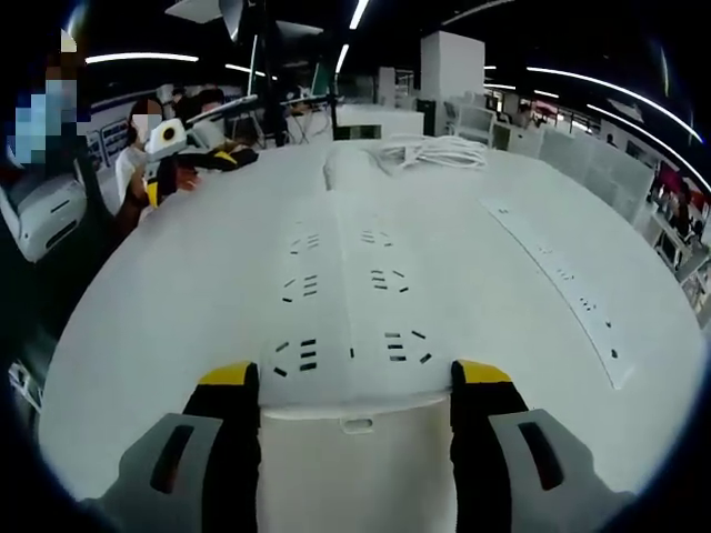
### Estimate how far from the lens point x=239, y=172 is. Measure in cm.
It's about 44.6 cm away.

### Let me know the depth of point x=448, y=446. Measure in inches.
I'd estimate 3.3 in.

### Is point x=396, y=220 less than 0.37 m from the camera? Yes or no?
yes

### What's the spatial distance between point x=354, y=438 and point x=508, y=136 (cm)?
Roughly 317.2 cm in a straight line.

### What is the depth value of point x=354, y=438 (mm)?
Its depth is about 94 mm.

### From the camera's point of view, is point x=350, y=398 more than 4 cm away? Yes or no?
yes

